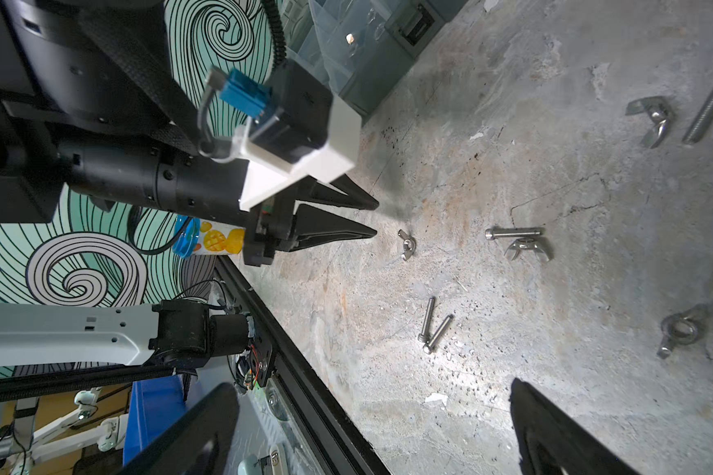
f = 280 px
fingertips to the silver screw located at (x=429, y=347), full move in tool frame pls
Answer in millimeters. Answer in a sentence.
Move the gripper 51mm to the right, 86mm down and 105mm forward.
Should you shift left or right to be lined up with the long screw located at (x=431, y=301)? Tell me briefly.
Looks like right.
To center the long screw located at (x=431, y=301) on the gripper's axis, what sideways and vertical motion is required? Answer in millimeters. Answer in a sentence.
The sideways and vertical offset from the gripper's axis to the long screw located at (x=431, y=301) is 55mm to the right and 59mm down.
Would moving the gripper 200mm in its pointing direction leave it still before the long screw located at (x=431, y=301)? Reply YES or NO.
NO
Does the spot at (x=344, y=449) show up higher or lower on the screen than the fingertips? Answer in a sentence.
In the picture, the spot at (x=344, y=449) appears lower than the fingertips.
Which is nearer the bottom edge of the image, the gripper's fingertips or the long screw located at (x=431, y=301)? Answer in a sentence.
The gripper's fingertips are closer to the bottom edge than the long screw located at (x=431, y=301).
